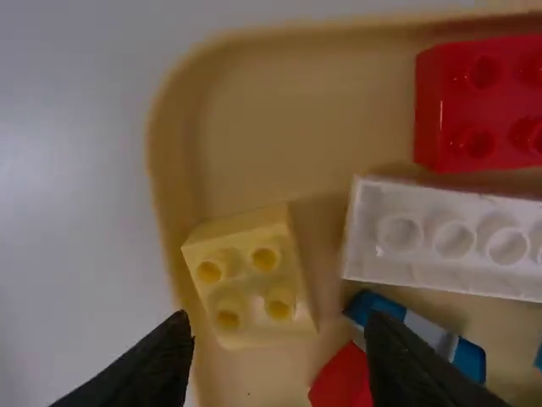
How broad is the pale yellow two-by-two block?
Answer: 1.3 inches
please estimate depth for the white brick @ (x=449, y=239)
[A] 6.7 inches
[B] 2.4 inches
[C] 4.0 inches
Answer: C
